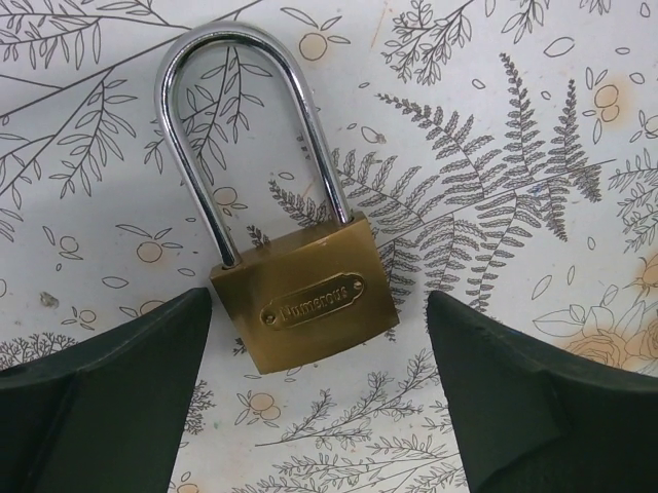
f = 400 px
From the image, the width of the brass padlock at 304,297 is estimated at 47 millimeters.
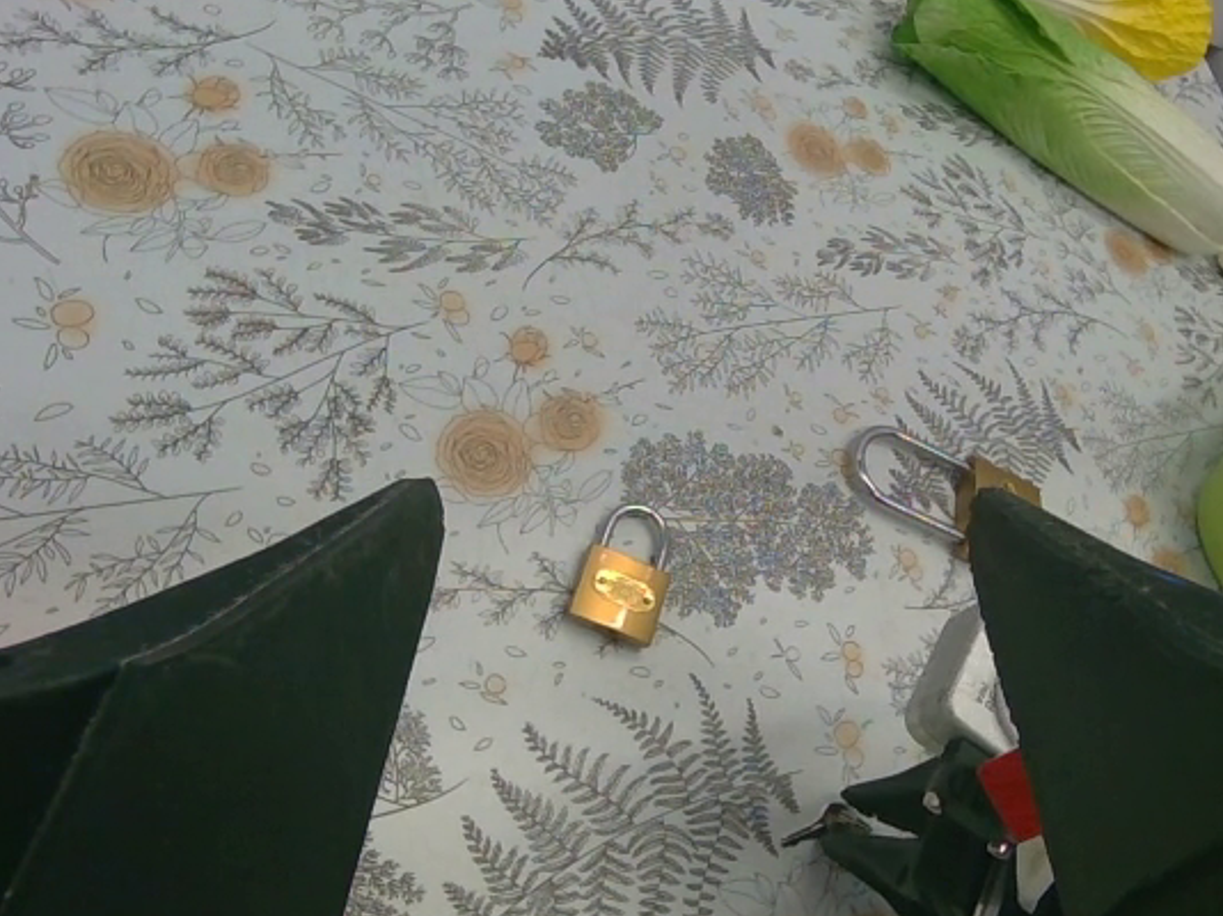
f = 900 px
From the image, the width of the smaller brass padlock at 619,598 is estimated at 36 millimeters.
